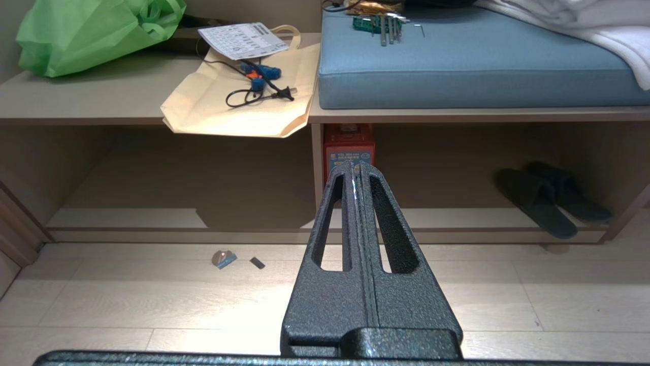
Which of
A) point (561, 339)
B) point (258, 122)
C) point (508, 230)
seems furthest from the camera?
point (508, 230)

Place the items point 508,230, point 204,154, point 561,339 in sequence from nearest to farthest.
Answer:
point 561,339, point 508,230, point 204,154

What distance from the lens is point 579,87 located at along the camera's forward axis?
26.07 inches

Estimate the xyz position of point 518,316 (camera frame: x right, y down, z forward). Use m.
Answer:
(0.469, 0.316, 0.802)

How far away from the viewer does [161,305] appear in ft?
2.751

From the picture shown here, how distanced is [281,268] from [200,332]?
0.249 meters

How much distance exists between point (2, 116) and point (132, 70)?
288mm

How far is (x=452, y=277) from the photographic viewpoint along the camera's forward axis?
0.884m

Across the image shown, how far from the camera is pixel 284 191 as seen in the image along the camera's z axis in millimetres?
1017

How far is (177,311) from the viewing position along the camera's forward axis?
2.709 feet

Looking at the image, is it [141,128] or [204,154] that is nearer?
[204,154]

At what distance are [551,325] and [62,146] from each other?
142.8cm

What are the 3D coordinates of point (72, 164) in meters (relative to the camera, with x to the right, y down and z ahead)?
(-0.800, -0.071, 1.032)

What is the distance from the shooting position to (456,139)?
117.7 centimetres

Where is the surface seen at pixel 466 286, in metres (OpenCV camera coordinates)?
(0.366, 0.261, 0.861)

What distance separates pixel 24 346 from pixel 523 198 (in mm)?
1337

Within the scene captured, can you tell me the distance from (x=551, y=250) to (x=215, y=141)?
1.122 m

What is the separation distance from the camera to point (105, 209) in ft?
3.221

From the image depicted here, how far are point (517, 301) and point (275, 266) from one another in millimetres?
631

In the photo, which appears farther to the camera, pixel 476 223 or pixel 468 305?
pixel 476 223

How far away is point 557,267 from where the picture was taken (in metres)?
0.896

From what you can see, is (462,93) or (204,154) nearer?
(462,93)

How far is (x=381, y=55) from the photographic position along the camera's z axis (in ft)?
2.218
